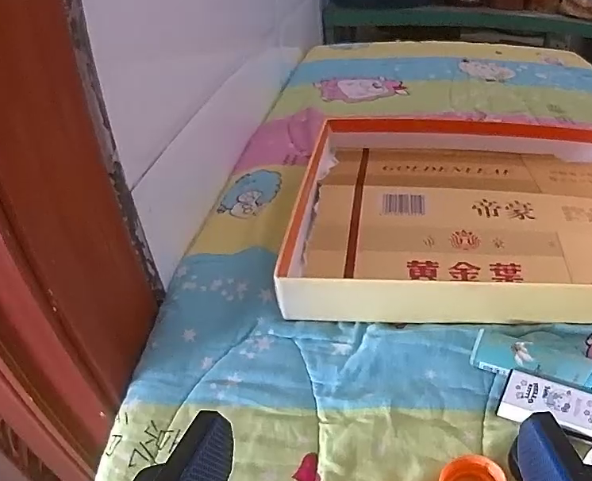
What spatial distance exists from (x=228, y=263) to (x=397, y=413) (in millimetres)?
165

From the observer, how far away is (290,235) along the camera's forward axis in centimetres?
31.3

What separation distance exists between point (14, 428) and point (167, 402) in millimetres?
179

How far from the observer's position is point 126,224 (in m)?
0.290

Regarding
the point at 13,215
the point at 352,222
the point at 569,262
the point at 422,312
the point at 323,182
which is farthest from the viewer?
the point at 323,182

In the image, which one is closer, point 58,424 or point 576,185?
point 58,424

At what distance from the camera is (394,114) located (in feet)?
1.757

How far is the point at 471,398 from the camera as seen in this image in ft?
0.757

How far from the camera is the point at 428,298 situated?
264mm

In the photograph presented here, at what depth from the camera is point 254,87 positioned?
1.791 feet

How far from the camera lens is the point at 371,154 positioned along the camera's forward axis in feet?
1.483

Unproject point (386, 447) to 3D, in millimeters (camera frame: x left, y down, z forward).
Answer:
(-42, 99, 216)

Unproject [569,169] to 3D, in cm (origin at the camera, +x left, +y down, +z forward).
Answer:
(-24.9, -7.1, 39.9)

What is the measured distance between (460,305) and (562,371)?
6.9 centimetres

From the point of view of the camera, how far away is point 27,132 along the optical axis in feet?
0.669

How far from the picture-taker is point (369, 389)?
9.65 inches

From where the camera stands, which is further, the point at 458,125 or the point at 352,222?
the point at 458,125

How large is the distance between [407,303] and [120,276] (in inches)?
6.73

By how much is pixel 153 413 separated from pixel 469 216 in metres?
0.255

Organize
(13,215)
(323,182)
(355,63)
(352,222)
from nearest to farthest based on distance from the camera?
(13,215)
(352,222)
(323,182)
(355,63)

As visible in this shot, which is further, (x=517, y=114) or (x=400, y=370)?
(x=517, y=114)

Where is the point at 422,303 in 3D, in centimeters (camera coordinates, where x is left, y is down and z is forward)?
(-7.1, 3.5, 26.6)

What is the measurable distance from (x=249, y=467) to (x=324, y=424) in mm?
44
